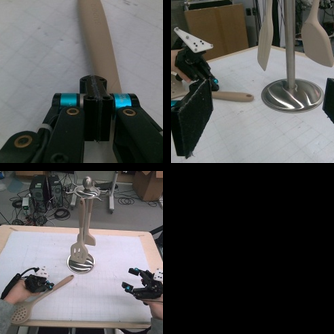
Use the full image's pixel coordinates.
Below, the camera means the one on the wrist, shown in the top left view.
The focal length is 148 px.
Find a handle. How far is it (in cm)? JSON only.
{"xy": [98, 41], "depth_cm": 11.5}
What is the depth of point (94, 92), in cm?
7.7
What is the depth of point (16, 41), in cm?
13.6
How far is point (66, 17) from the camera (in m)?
0.146
